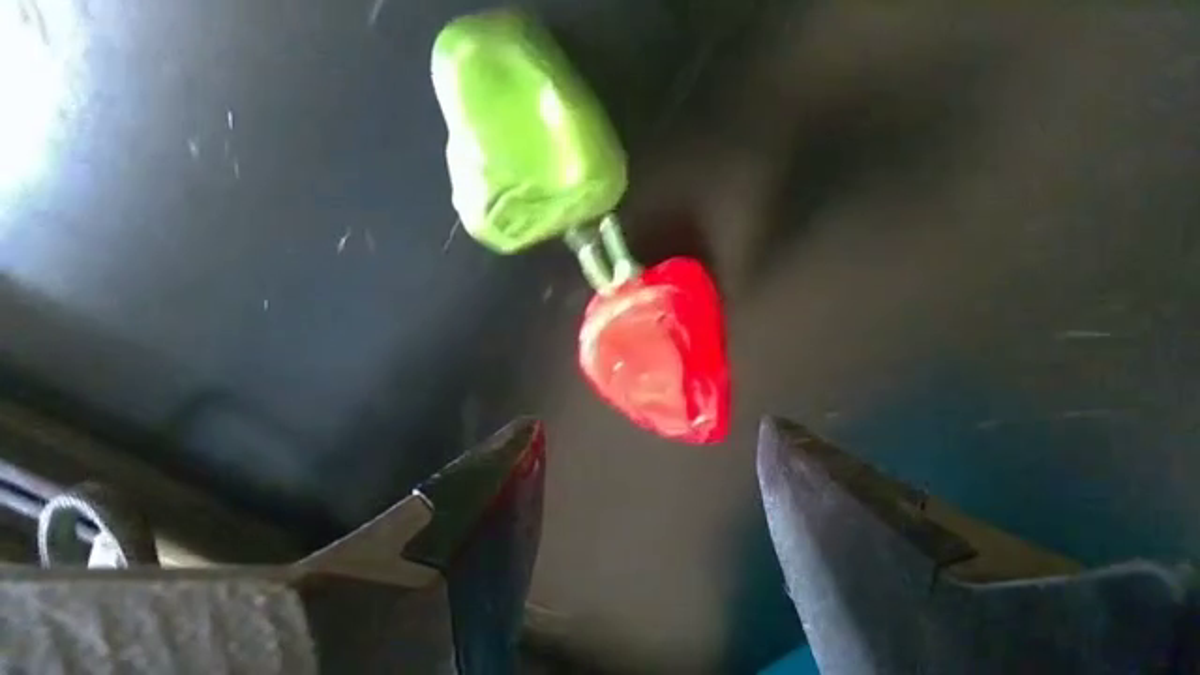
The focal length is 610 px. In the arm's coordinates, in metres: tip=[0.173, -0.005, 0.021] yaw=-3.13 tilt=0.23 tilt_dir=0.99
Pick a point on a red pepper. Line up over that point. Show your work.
Red pepper: at (651, 330)
Where the gripper would land: (662, 419)
Gap right in the picture: about -0.003 m
Gap up in the picture: about 0.018 m
Picture right, in the arm's axes = (cos(yaw), sin(yaw)) = (cos(-3.13), sin(-3.13)) = (-1.000, -0.012)
Picture up, in the arm's axes = (-sin(yaw), cos(yaw)) = (0.012, -1.000)
Move = gap right * picture right + gap up * picture up = -0.003 * (-1.000, -0.012) + 0.018 * (0.012, -1.000) = (0.003, -0.018) m
Goal = tip + move = (0.173, -0.005) + (0.003, -0.018) = (0.176, -0.023) m
Distance to move = sqrt(0.003^2 + (-0.018)^2) = 0.018 m
Already lined up (within 0.02 m)? 0.018 < 0.02, so yes
